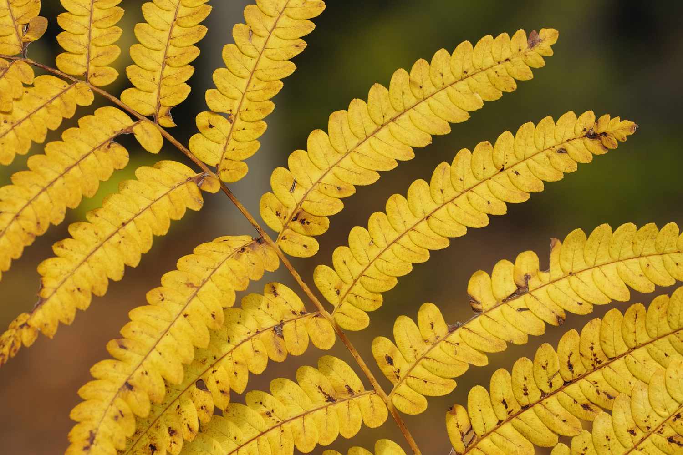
[request] What's the range from the camera to the yellow leaflet at [457, 207] in millimetres? Roughly is fine. Return JSON.
[reply] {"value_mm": 216}
[request] What's the range from the camera to the surface at [67, 104] in millimetres? Roughly is fine. Return JSON.
[reply] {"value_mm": 215}
[request] What's the range from the camera to the surface at [227, 80] in millimetres? Roughly is fine. Return JSON.
[reply] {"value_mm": 217}
[request] What's the range from the camera to the surface at [276, 335] in millimetres? Roughly is fine. Return JSON.
[reply] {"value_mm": 209}
[request] What's the range from the camera to the surface at [426, 193] in millimetres? Roughly is fine. Return JSON.
[reply] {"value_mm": 217}
[request] Measure the surface at [426, 193] to the yellow leaflet at [457, 207], straight line. Report lengths in millimetres. Roughly is fine. Return JSON.
[reply] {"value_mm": 9}
